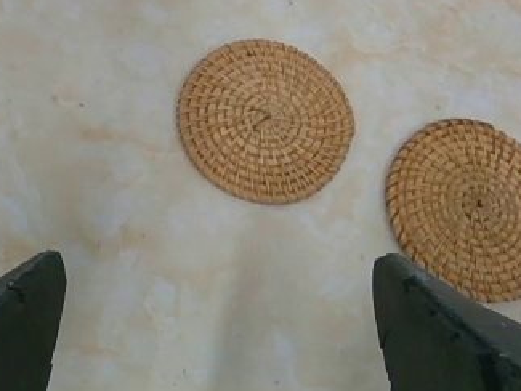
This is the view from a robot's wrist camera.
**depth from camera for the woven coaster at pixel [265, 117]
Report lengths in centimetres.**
34 centimetres

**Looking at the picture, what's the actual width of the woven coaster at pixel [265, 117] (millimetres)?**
97 millimetres

